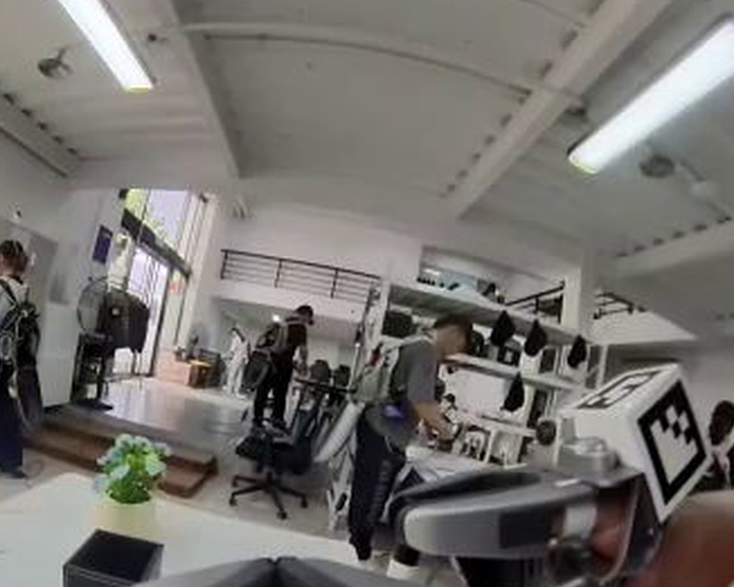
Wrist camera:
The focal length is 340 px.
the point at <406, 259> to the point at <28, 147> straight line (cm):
486
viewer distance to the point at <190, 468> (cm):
215
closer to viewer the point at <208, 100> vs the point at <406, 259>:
point at <208, 100>
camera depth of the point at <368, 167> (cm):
310
